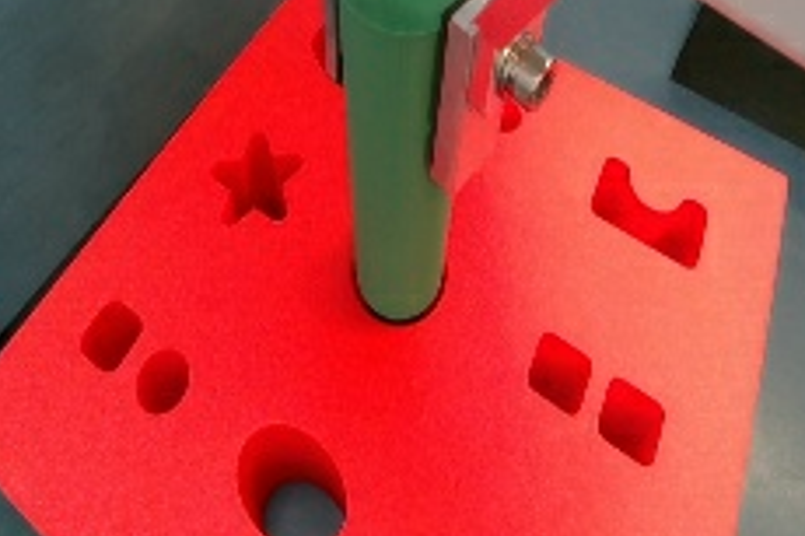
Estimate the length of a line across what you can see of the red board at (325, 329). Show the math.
True size ≈ 24.7 cm
Endpoints: (55, 287), (753, 396)
Size in the image = √((753 - 55)² + (396 - 287)²) = 706 px
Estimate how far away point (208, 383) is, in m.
0.185
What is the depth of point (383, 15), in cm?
11.8
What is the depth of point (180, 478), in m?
0.172
